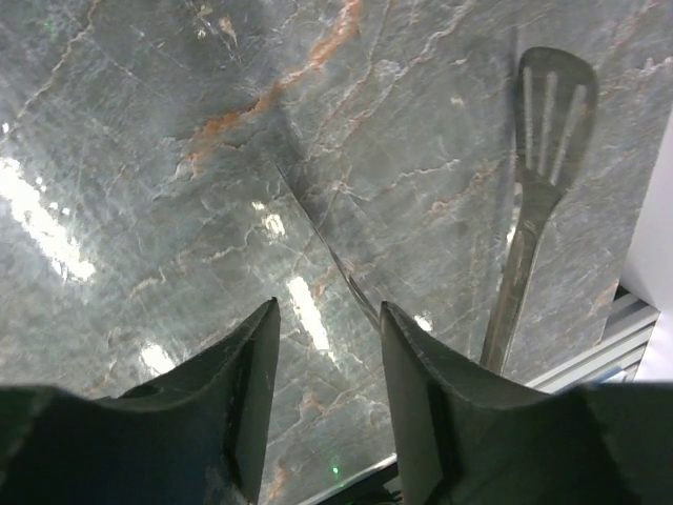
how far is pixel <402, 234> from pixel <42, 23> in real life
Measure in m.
That's roughly 0.150 m.
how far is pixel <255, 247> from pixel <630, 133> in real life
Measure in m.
That's roughly 0.210 m.
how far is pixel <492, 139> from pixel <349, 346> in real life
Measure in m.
That's roughly 0.128 m.
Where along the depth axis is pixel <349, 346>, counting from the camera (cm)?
Somewhere near 22.7 cm.
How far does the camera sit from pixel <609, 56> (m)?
0.187 m or so.
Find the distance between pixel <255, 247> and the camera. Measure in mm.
Maybe 170 mm.
